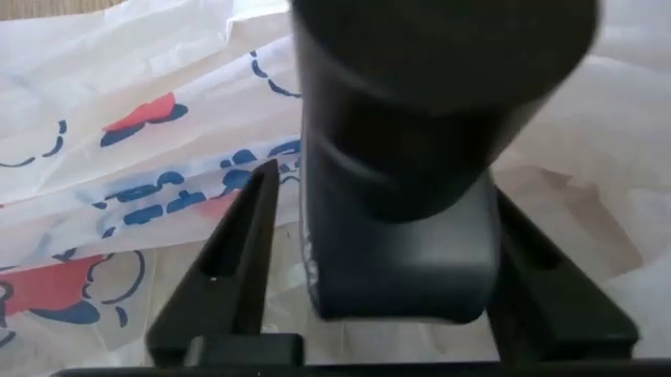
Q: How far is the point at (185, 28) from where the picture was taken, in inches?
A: Seen from the camera, the point at (185, 28) lies at a depth of 7.3 inches.
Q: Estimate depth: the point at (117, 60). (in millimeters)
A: Looking through the camera, the point at (117, 60) is about 182 millimeters away.
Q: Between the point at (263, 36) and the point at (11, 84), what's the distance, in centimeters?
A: The Euclidean distance from the point at (263, 36) to the point at (11, 84) measures 13.5 centimeters.
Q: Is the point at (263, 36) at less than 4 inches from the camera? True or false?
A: False.
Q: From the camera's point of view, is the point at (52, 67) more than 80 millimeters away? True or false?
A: True.
